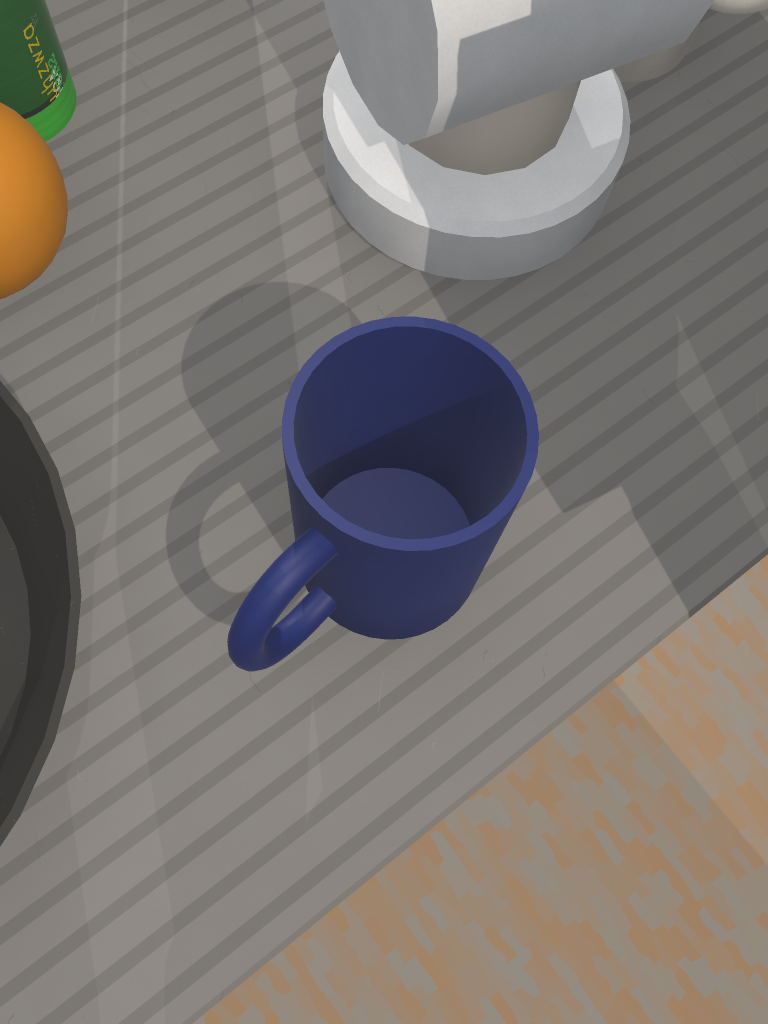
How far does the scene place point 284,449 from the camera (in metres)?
0.230

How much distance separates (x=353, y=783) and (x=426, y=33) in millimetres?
228

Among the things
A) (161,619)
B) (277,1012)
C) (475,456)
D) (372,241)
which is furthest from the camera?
(277,1012)

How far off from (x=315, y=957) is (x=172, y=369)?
752 mm

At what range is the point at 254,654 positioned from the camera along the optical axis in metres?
0.247

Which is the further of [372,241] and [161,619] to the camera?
[372,241]

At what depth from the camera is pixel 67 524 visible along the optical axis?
10.94 inches

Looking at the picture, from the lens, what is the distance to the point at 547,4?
26.3cm

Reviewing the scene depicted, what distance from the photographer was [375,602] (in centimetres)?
27.1

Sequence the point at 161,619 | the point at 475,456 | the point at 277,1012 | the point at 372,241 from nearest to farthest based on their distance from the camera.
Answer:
1. the point at 475,456
2. the point at 161,619
3. the point at 372,241
4. the point at 277,1012

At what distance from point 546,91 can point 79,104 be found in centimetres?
20.5

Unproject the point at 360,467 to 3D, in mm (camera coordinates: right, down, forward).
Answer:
(-8, -16, 328)

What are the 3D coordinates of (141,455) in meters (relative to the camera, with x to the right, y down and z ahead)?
(-0.088, -0.021, 0.335)

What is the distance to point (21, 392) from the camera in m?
0.341

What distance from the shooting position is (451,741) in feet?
1.003

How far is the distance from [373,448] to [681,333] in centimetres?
13.9

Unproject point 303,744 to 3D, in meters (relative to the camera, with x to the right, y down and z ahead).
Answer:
(-0.026, 0.076, 0.303)

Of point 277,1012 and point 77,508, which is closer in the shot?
point 77,508

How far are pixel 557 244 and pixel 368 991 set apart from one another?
79.8 centimetres

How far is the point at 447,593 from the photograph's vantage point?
27.2 cm

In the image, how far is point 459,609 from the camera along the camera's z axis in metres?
0.321

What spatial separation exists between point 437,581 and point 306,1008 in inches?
31.49

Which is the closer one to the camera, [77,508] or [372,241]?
[77,508]
